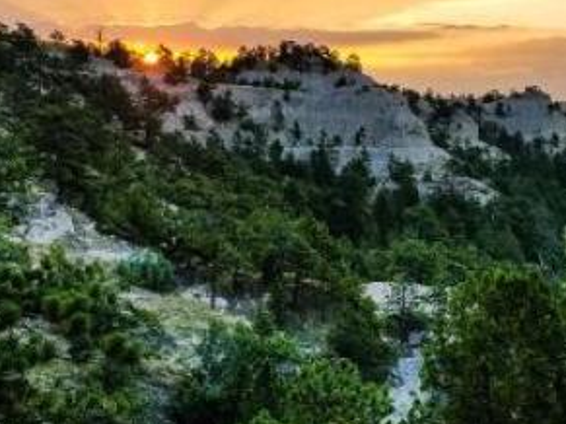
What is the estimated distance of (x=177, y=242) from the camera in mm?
71246

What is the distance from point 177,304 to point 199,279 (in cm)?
1208

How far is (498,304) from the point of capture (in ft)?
50.2

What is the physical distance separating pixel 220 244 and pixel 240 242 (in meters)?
2.28

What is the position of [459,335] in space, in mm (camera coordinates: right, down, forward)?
(2868, 2005, 15639)

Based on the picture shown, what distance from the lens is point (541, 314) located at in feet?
50.1

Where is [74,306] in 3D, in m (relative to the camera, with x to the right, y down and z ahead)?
(-3.21, 1.46, 15.51)

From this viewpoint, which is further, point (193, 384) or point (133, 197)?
point (133, 197)

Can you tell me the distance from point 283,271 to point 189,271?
265 inches

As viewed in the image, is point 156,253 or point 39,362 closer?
point 39,362

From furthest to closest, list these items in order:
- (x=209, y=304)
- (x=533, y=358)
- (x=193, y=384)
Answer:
(x=209, y=304) > (x=193, y=384) > (x=533, y=358)

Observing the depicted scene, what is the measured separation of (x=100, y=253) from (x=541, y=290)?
56.4 meters

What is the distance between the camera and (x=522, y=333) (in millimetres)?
15185

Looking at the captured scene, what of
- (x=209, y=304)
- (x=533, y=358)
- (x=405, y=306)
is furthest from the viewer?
(x=405, y=306)

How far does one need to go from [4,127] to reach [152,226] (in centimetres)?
1706

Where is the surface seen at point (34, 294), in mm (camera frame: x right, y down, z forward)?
(-3877, 1296, 15713)

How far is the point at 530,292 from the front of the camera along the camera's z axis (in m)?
15.2

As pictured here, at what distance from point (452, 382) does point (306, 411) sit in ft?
43.4

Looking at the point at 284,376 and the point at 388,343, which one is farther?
the point at 388,343

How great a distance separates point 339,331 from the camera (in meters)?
62.8

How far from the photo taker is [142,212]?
7320 cm

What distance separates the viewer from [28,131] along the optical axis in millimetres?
77478

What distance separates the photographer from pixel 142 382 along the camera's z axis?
47549mm
